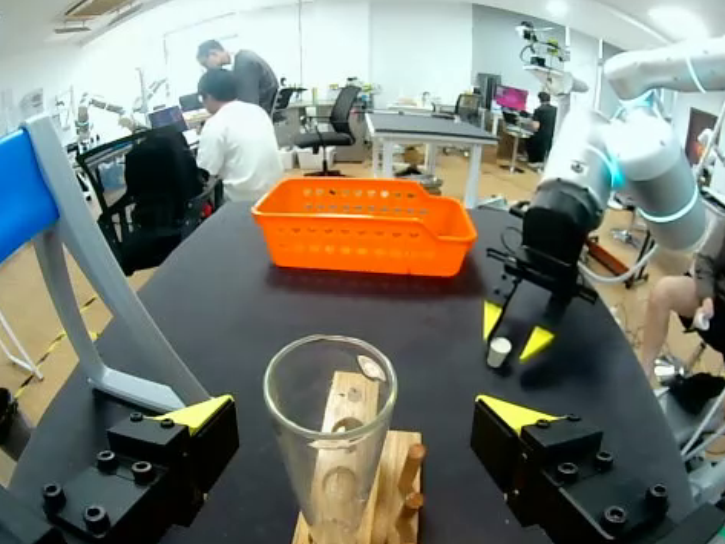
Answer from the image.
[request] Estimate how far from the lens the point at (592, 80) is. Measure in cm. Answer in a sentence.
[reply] Seen from the camera, the point at (592, 80) lies at a depth of 384.6 centimetres.
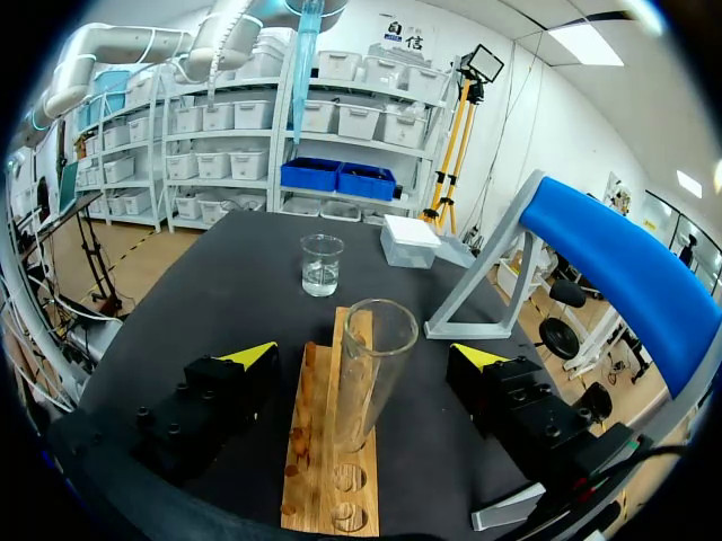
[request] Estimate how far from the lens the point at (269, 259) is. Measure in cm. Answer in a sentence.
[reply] Seen from the camera, the point at (269, 259) lies at a depth of 43.6 centimetres.
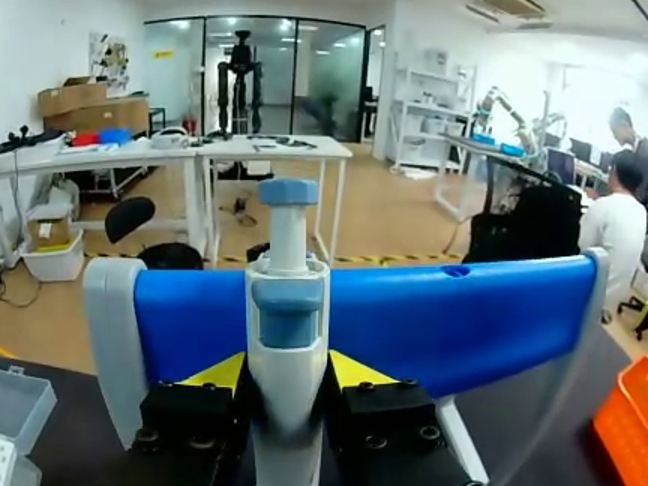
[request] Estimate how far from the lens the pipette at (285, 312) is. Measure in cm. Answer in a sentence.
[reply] Seen from the camera, the pipette at (285, 312) lies at a depth of 8.6 centimetres.
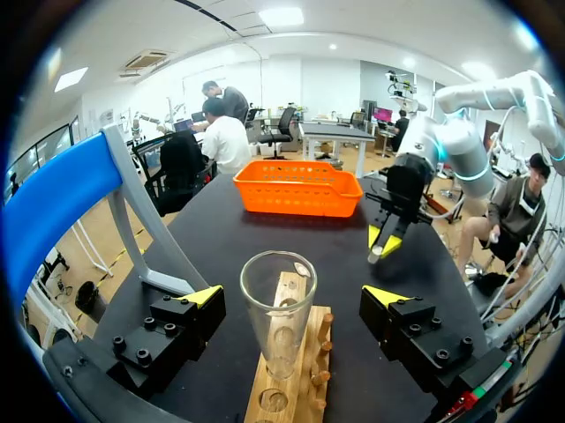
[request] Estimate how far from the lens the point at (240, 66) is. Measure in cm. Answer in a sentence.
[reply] Seen from the camera, the point at (240, 66) lies at a depth of 370.3 centimetres.
